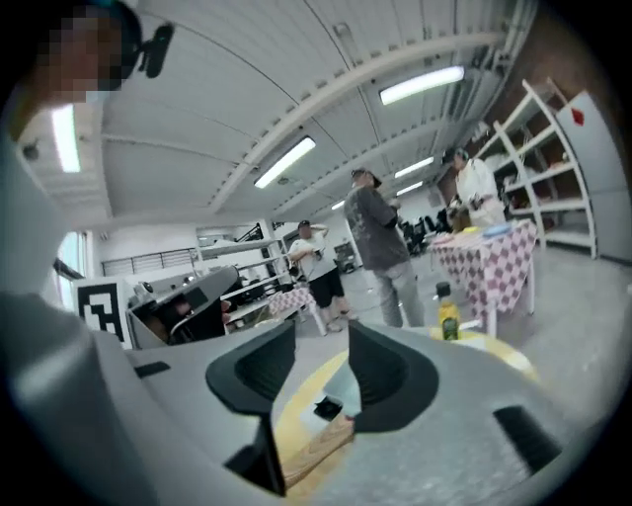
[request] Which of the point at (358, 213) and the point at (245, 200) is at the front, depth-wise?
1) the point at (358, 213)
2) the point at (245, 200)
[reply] 1
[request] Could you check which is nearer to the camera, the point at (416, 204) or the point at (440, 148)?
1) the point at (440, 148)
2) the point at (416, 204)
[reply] 1
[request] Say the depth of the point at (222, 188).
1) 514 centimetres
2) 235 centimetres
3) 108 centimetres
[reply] 2
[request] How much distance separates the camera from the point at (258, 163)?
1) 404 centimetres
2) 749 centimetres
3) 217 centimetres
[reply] 3
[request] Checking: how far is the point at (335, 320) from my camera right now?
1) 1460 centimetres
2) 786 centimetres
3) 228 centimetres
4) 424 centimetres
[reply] 3
